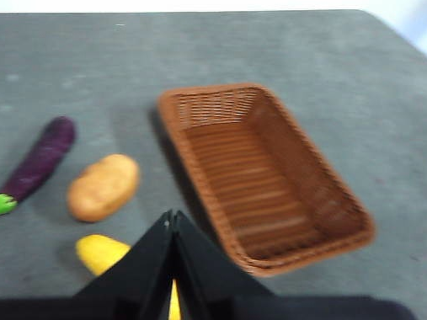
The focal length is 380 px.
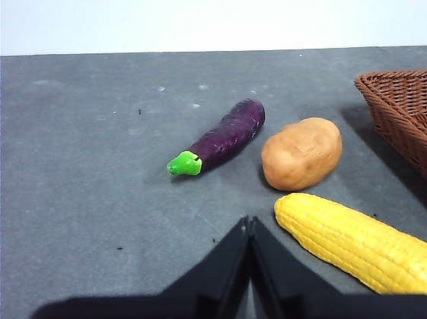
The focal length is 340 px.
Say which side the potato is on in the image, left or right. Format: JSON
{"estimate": "right"}
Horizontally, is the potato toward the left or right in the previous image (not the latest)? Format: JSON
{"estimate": "left"}
